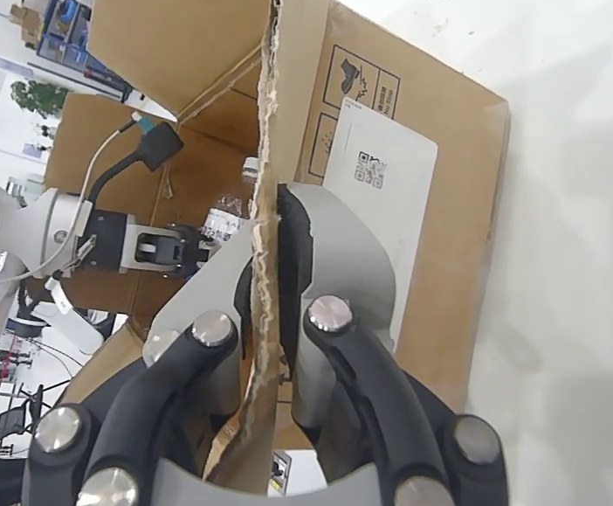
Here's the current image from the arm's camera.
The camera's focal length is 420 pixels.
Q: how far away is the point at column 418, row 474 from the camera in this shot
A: 7 centimeters.
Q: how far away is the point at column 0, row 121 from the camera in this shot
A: 542 centimeters.
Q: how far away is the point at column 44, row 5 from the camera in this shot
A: 421 centimeters.
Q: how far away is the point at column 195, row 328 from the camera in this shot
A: 8 centimeters.
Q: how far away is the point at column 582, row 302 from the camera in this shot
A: 24 centimeters.
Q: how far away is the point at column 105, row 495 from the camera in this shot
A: 6 centimeters.
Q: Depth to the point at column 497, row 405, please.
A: 27 centimeters.
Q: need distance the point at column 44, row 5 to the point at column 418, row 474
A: 582 centimeters.
